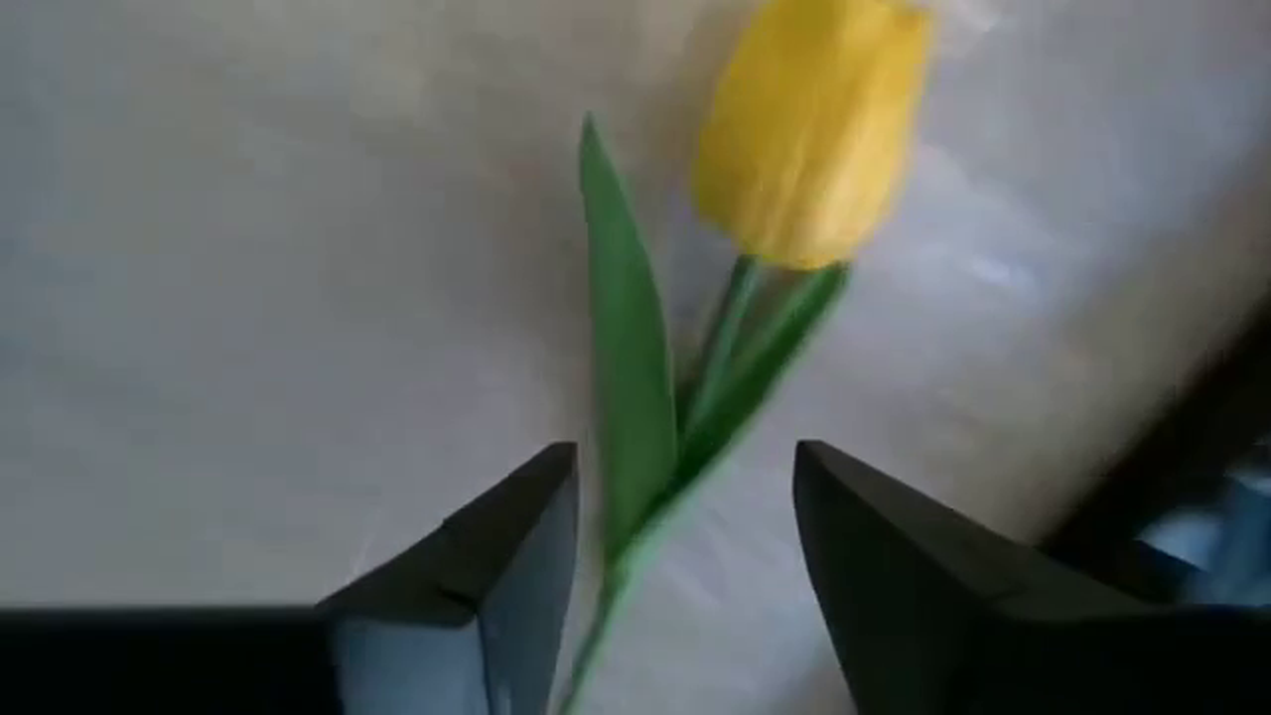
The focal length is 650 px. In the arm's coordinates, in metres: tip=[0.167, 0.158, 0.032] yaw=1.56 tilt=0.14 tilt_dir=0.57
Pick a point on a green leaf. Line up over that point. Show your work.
Green leaf: pixel (628, 330)
Spot straight below the gripper: (663, 350)
Gap right in the image ≈ -0.008 m
Gap up in the image ≈ 0.005 m
Image right, in the arm's axes = (cos(yaw), sin(yaw)) = (cos(1.56), sin(1.56)) = (0.011, 1.000)
Image up, in the arm's axes = (-sin(yaw), cos(yaw)) = (-1.000, 0.011)
Move = gap right * image right + gap up * image up = -0.008 * (0.011, 1.000) + 0.005 * (-1.000, 0.011) = (-0.005, -0.008) m
Goal = tip + move = (0.167, 0.158) + (-0.005, -0.008) = (0.162, 0.150) m
Distance to move = sqrt((-0.005)^2 + (-0.008)^2) = 0.009 m
Already lined up (within 0.02 m)? 0.009 < 0.02, so yes
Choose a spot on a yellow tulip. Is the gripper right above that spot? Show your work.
Yellow tulip: pixel (805, 136)
Spot straight below the gripper: (663, 350)
Gap right in the image ≈ 0.019 m
Gap up in the image ≈ 0.051 m
Image right, in the arm's axes = (cos(yaw), sin(yaw)) = (cos(1.56), sin(1.56)) = (0.011, 1.000)
Image up, in the arm's axes = (-sin(yaw), cos(yaw)) = (-1.000, 0.011)
Move = gap right * image right + gap up * image up = 0.019 * (0.011, 1.000) + 0.051 * (-1.000, 0.011) = (-0.051, 0.020) m
Goal = tip + move = (0.167, 0.158) + (-0.051, 0.020) = (0.116, 0.178) m
Distance to move = sqrt((-0.051)^2 + 0.020^2) = 0.055 m
Lined up (within 0.02 m)? 0.055 >= 0.02, so no
